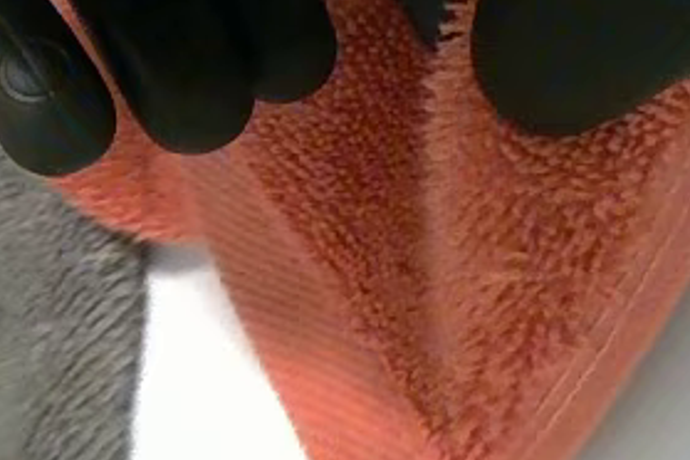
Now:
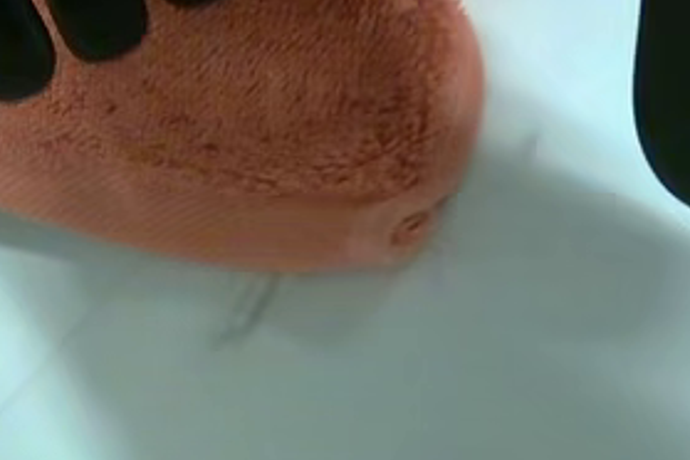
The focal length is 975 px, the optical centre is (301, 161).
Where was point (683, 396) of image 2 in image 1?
out of view
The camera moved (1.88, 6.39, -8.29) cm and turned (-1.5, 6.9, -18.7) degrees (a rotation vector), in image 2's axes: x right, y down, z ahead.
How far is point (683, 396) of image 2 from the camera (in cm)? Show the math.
In image 1: out of view, so can't triangulate
Estimated depth ≈ 12.8 cm
